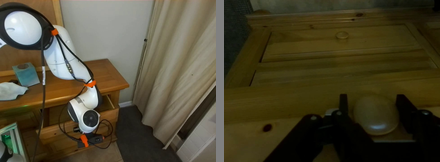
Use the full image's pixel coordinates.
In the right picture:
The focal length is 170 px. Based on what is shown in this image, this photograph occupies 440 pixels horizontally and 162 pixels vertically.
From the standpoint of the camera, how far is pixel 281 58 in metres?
0.517

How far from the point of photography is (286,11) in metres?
0.722

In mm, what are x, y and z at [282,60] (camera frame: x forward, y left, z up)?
(511, 150, 62)

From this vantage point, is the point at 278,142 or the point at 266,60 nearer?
the point at 278,142

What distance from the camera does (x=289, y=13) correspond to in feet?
2.382

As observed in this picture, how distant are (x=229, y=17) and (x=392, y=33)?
26.32 inches

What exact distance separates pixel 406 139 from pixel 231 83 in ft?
1.488

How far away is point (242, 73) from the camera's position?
0.480 m

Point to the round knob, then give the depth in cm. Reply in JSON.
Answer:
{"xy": [375, 118], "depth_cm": 15.6}

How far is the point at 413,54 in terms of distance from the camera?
0.507 meters

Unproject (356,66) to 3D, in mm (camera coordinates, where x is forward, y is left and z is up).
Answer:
(478, -71, 43)

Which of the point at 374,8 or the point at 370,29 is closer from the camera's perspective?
the point at 370,29

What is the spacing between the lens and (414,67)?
1.522 ft

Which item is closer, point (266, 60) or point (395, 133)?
point (395, 133)

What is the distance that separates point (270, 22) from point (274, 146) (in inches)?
24.03

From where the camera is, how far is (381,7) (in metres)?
0.713

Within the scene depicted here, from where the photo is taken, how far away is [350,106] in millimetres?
186

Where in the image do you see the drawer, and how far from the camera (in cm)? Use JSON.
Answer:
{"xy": [261, 126], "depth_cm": 17.9}
